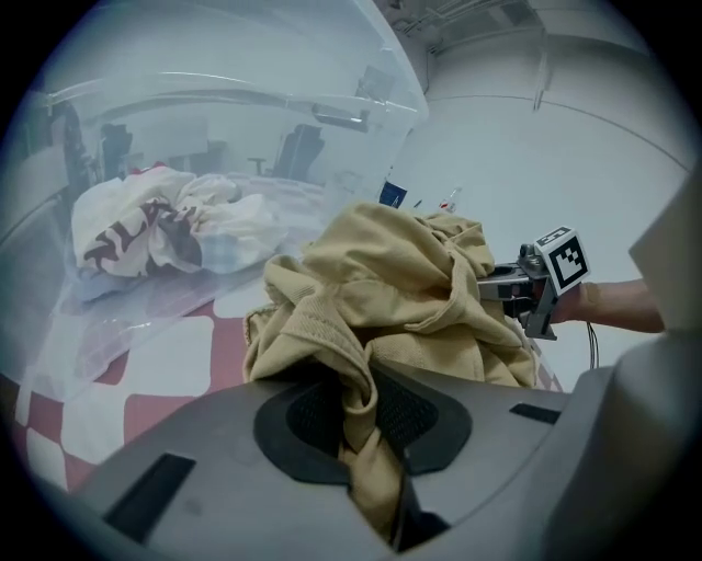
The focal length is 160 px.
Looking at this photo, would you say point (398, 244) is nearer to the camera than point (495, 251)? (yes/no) Yes
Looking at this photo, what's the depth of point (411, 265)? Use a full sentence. From the viewpoint of this photo, point (411, 265) is 12.1 cm away.
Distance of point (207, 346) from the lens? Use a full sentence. The depth of point (207, 346) is 12.0 cm.
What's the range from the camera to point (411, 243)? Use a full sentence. Point (411, 243) appears at a camera distance of 12.5 cm.
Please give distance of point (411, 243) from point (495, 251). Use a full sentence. From point (411, 243) to point (495, 251) it is 147.1 cm.
